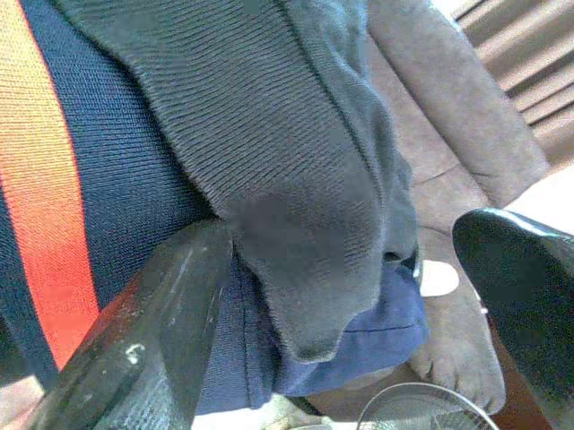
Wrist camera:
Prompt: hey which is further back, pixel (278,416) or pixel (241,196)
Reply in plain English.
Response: The farther one is pixel (278,416).

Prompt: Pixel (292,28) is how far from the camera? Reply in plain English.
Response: That's 9.7 cm.

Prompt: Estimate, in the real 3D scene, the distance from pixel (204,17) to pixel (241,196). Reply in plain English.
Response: 4.6 cm or so.

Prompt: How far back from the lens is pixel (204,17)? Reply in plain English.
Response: 9.2 cm from the camera.

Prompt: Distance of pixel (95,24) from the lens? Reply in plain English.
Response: Looks like 8.6 cm.

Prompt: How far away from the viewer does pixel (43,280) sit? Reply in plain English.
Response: 8.8 cm, roughly.

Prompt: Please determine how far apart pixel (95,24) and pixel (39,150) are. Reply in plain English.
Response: About 3.3 cm apart.

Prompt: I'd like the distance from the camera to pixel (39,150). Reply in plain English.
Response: Somewhere near 8.1 cm.

